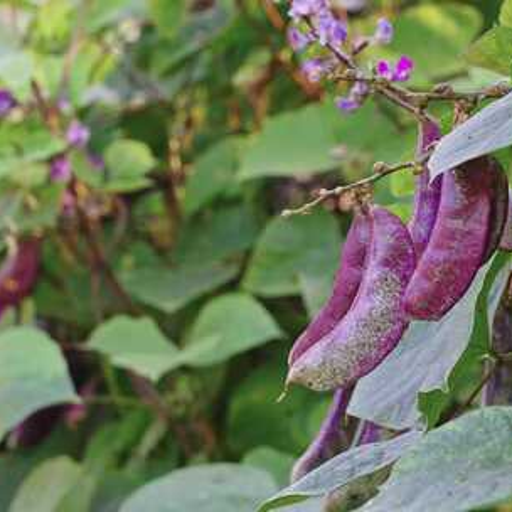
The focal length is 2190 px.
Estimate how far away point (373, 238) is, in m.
1.012
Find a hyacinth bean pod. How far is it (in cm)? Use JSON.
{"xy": [364, 314], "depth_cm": 99.0}
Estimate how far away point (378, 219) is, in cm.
101.2
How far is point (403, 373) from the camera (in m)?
1.110
